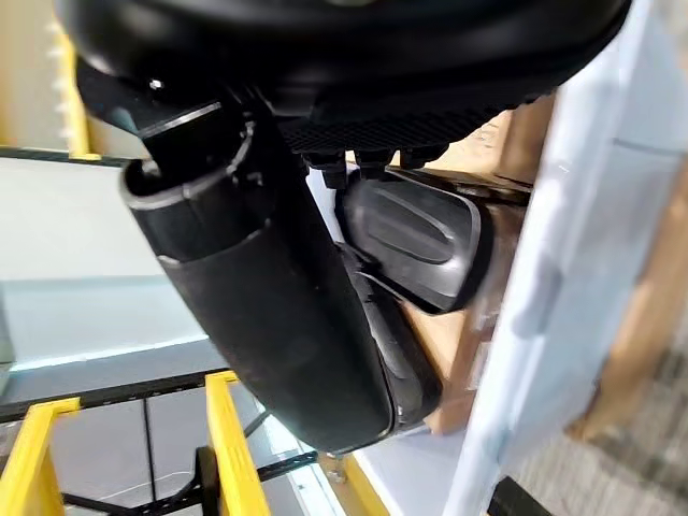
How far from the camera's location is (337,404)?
7.5cm

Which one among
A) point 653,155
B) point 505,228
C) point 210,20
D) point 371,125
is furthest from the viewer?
point 505,228

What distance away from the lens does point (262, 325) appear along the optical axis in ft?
0.21

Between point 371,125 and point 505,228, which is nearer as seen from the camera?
point 371,125

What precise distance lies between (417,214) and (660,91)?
23.3 centimetres

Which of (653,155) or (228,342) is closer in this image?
(228,342)

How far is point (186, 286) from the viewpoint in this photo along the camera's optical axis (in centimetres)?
6.1

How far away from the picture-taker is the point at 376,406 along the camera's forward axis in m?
0.08

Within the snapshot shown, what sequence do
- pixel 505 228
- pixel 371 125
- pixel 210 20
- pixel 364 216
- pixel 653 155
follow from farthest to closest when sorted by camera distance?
pixel 364 216, pixel 505 228, pixel 653 155, pixel 371 125, pixel 210 20

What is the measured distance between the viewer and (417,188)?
40.6 centimetres

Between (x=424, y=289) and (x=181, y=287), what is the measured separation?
362mm

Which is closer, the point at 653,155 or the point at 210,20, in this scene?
the point at 210,20

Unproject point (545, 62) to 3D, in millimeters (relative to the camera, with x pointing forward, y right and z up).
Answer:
(50, 31, 31)

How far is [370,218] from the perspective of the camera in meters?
0.48

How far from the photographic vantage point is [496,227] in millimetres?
339

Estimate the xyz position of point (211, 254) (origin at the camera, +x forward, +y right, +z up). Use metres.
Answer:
(0.056, -0.023, 0.002)

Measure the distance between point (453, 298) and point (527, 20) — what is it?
340mm

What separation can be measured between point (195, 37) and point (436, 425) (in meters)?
0.48

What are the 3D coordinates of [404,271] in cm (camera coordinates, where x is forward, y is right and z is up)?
(42.8, 8.0, -0.5)

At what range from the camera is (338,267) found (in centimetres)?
7.0

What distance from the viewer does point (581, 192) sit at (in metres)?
0.20

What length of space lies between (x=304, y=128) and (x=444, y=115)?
2.7 cm

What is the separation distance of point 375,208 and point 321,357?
0.41 m
